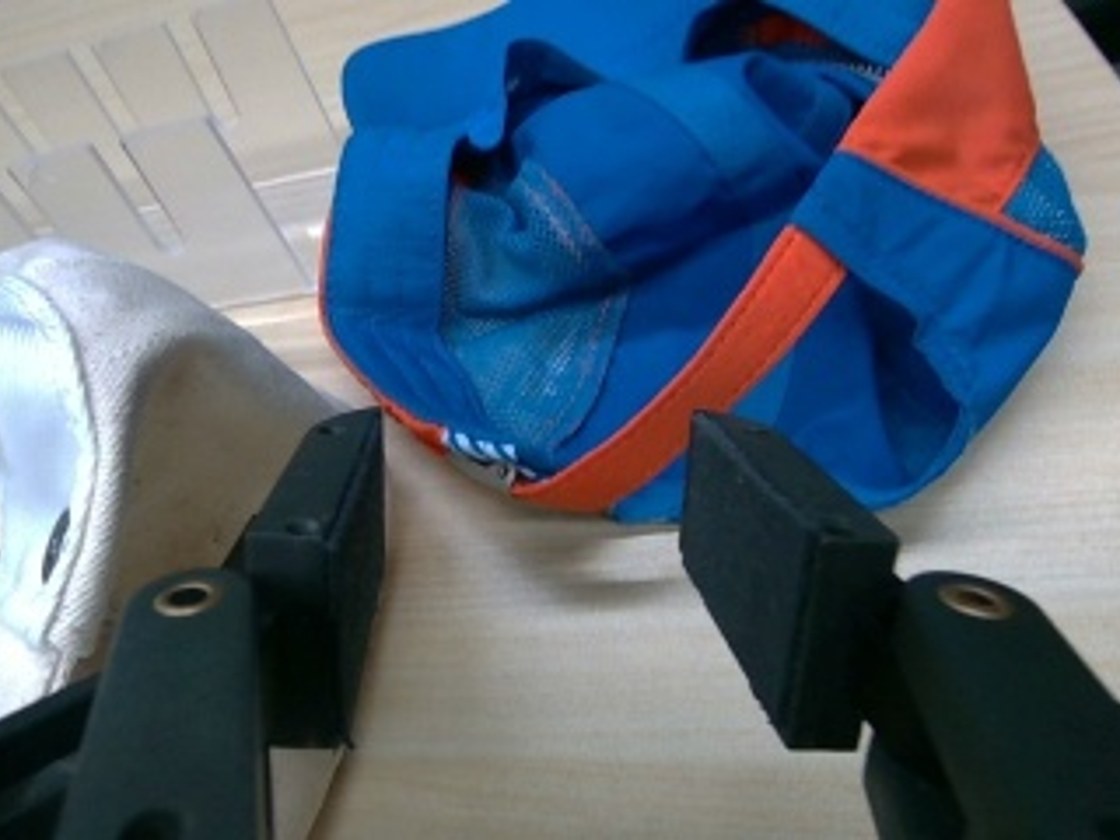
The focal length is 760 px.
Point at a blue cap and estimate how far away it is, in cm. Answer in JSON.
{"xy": [708, 264], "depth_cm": 19.5}
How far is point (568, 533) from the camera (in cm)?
17.4
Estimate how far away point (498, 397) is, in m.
0.198
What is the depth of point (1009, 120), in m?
0.154
